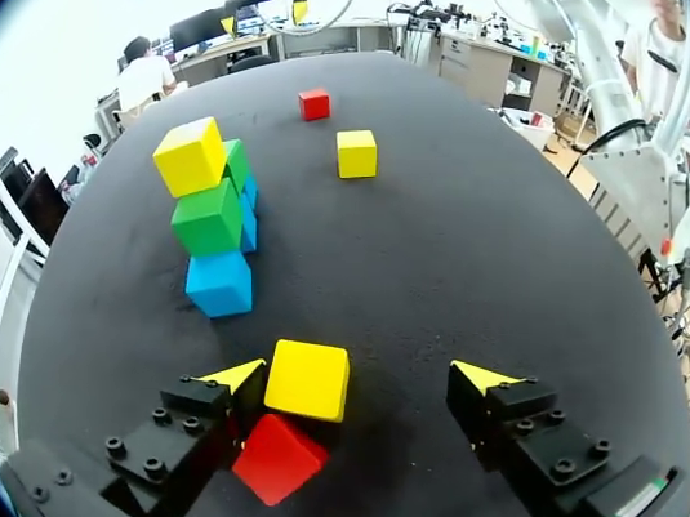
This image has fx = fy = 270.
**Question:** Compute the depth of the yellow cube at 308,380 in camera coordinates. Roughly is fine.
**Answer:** approx. 4 inches

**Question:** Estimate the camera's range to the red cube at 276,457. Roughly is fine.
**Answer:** approx. 3 inches

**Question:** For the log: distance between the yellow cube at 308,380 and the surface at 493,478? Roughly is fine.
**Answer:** approx. 4 inches

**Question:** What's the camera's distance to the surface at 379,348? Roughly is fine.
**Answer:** approx. 5 inches

